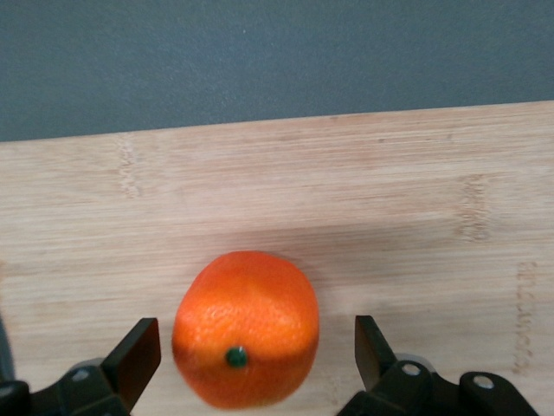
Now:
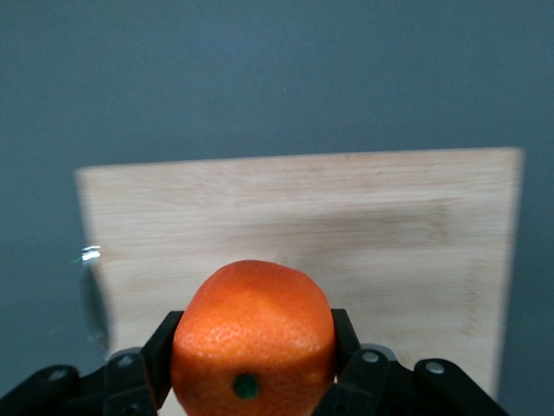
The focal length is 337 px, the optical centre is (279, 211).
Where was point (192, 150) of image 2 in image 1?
[121, 120]
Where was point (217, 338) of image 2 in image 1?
moved
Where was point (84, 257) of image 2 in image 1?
out of view
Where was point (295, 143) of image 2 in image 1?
[262, 105]
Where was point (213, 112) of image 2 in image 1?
[147, 66]
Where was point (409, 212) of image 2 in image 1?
[427, 197]
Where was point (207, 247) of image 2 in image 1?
[140, 255]
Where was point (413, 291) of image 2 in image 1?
[439, 313]
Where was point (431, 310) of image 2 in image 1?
[466, 341]
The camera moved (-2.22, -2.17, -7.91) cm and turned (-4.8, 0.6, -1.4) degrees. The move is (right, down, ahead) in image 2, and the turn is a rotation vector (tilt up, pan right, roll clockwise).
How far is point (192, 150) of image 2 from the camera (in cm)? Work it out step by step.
Same point in image 1: (121, 120)
Lens distortion: small
With the camera's turn undone = (121, 120) rotated by (4.8, -0.6, 1.4) degrees = (115, 84)
Disparity in x = 115 − 192 = -77 px
Pixels from centre = 115 − 279 = -164 px
Depth = (focal length × move right − pixels from centre × move ahead) / disparity = (337 × (-2.22) − (-164) × (-7.91)) / (-77) = (-748.14 − 1297.24) / (-77) = -2045.38 / (-77) = 26.6 cm
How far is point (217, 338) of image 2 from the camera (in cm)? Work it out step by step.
Same point in image 1: it moved, so can't triangulate
Estimated depth ≈ 11.3 cm
